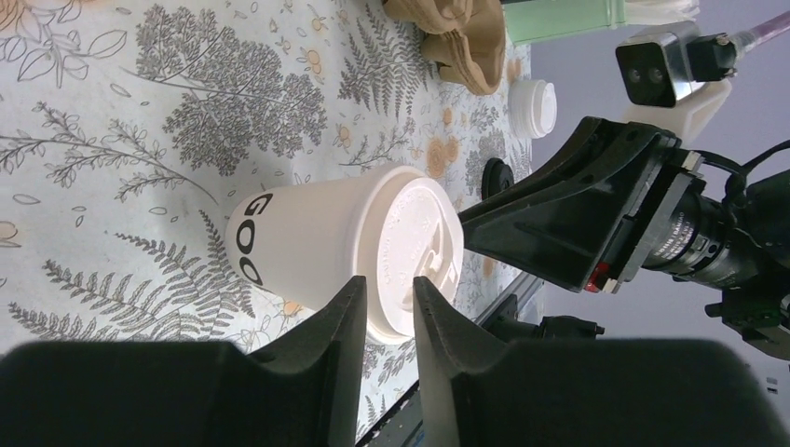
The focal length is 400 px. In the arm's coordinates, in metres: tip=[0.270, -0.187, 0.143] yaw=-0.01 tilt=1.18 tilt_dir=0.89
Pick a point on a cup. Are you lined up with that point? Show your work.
Cup: pixel (369, 225)
Spot straight below the gripper: (194, 252)
Gap right in the image ≈ 0.014 m
Gap up in the image ≈ 0.018 m
Image right, in the arm's axes = (cos(yaw), sin(yaw)) = (cos(-0.01), sin(-0.01)) = (1.000, -0.010)
Image up, in the arm's axes = (-sin(yaw), cos(yaw)) = (0.010, 1.000)
Move = gap right × image right + gap up × image up = 0.014 × (1.000, -0.010) + 0.018 × (0.010, 1.000) = (0.014, 0.018) m
Target = tip + move = (0.270, -0.187) + (0.014, 0.018) = (0.284, -0.169) m
Distance to move = √(0.014² + 0.018²) = 0.023 m
Lined up (within 0.02 m)? 0.023 ≥ 0.02, so no
